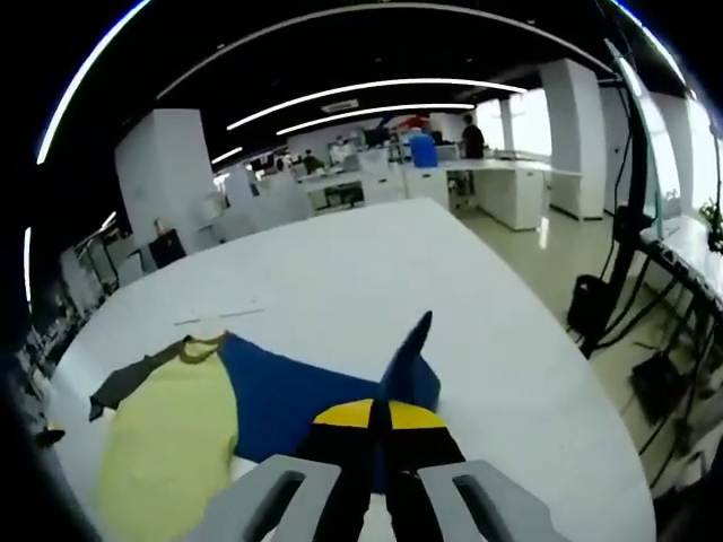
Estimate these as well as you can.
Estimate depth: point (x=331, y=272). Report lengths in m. Roughly 0.489 meters.
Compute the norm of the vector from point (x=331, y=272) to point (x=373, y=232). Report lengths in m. Roughly 0.226 meters.
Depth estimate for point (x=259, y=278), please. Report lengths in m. Roughly 0.543 meters.
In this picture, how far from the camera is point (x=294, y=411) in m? Roughly 0.224 meters.
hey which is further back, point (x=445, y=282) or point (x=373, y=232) Point (x=373, y=232).
